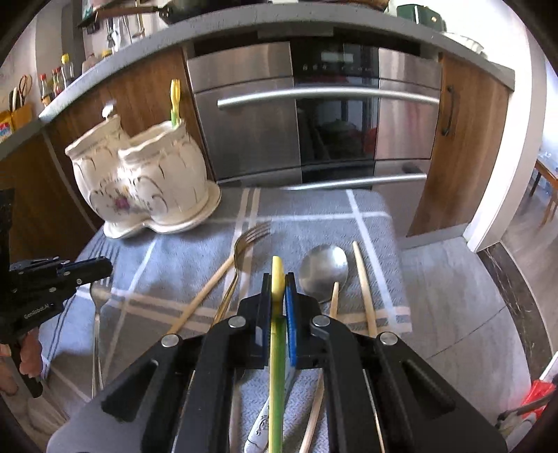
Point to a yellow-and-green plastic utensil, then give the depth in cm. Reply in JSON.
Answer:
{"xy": [277, 366], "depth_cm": 9.9}

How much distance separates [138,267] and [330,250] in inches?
8.20

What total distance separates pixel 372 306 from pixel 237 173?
0.42 metres

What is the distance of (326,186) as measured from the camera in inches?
18.26

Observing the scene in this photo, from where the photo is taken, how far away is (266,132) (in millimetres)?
422

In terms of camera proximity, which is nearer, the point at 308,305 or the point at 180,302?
the point at 308,305

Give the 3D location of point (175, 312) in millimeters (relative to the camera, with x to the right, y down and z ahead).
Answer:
(-90, 75, 165)

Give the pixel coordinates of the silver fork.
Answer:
(97, 313)

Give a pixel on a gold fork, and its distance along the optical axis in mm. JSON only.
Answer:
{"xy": [244, 244], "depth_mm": 216}

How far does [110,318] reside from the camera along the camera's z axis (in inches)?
6.26

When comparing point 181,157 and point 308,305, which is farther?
point 181,157

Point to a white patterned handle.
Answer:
(257, 432)

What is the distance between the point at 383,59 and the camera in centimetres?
30.8

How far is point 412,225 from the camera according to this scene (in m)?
0.66

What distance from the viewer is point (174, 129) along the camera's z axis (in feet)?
0.56

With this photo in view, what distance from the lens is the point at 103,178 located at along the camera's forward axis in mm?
172

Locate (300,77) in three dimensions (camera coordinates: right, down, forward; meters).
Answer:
(0.047, -0.297, 0.345)

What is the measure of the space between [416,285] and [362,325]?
27.86 inches

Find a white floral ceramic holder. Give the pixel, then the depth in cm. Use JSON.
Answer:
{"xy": [146, 181], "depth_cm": 17.2}

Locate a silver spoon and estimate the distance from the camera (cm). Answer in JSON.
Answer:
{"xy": [324, 272], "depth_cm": 16.6}

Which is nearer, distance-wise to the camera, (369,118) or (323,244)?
(323,244)

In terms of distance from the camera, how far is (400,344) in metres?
0.06

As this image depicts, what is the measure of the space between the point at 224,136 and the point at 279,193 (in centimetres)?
23.8
